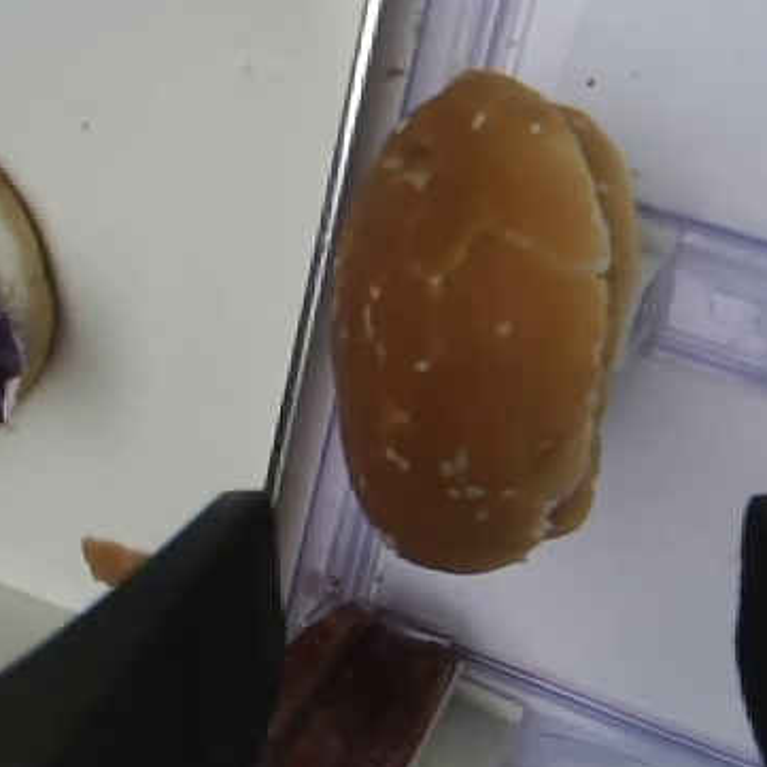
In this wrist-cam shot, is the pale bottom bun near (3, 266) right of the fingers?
No
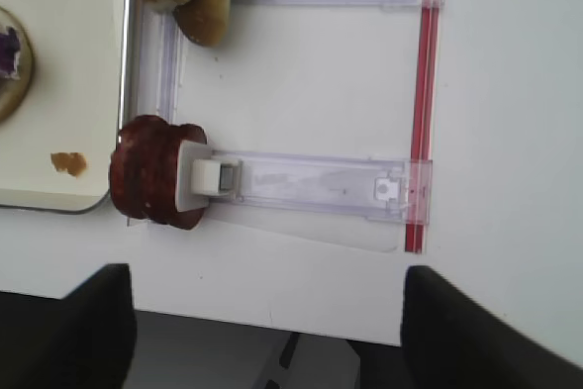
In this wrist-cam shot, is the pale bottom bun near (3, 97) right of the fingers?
No
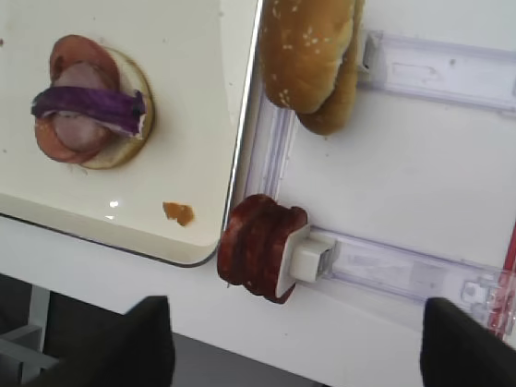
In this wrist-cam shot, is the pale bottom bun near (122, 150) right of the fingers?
No
